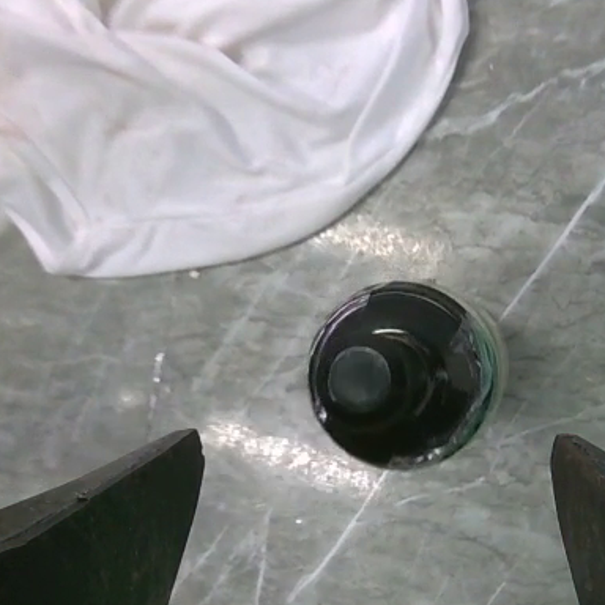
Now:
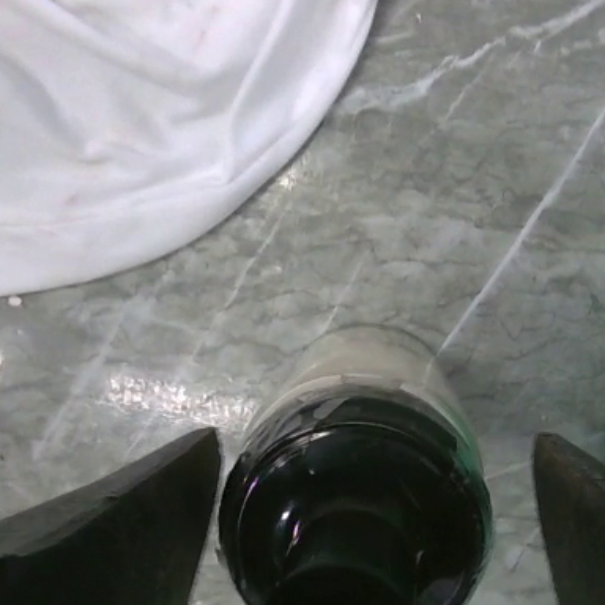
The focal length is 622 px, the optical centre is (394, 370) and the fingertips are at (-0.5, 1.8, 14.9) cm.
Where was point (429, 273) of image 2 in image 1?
[493, 256]
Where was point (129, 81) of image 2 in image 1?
[285, 118]
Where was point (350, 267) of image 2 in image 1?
[433, 251]
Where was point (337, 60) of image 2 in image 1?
[428, 99]
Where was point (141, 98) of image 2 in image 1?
[291, 130]
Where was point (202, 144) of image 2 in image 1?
[329, 160]
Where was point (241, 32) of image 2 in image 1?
[360, 81]
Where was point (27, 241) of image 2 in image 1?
[207, 229]
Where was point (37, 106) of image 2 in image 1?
[224, 136]
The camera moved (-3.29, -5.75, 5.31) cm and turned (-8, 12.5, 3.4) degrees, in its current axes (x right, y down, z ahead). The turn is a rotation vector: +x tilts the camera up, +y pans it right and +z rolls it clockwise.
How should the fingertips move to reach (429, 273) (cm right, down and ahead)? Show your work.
Match in image 1: (493, 256)
Lens distortion: small
With the camera's turn undone = (493, 256) rotated by (8, -12.5, -3.4) degrees = (348, 163)
Disparity in y = 163 - 273 = -110 px
Pixels from centre = 163 - 370 = -207 px
Depth = (focal length * move down - pixels from centre * move ahead) / disparity = (622 * (-5.75) - (-207) * 5.31) / (-110) = (-3576.5 - (-1099.17)) / (-110) = -2477.33 / (-110) = 22.5 cm
Right of the camera = (x - centre x) * depth / focal length = (429 - 394) * 22.5 / 622 = 1.3 cm
Down from the camera = (y - centre y) * depth / focal length = (273 - 370) * 22.5 / 622 = -3.5 cm
From the fingertips = (right, down, depth) - fingertips = (1.3, -3.5, 22.5) - (-0.5, 1.8, 14.9) = (1.8, -5.3, 7.6) cm
Between the fingers? no
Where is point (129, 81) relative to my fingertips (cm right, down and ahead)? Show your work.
Match in image 1: (285, 118)
Lens distortion: small
With the camera's turn undone = (285, 118) rotated by (8, -12.5, -3.4) degrees = (103, -1)
Disparity in y = -1 - 81 = -82 px
Pixels from centre = -1 - 370 = -371 px
Depth = (focal length * move down - pixels from centre * move ahead) / disparity = (622 * (-5.75) - (-371) * 5.31) / (-82) = (-3576.5 - (-1970.01)) / (-82) = -1606.49 / (-82) = 19.6 cm
Right of the camera ≈ -8.5 cm
Down from the camera ≈ -9.2 cm
From the fingertips = (right, down, depth) - fingertips = (-8.5, -9.2, 19.6) - (-0.5, 1.8, 14.9) = (-8.0, -11.0, 4.7) cm
Between the fingers? no
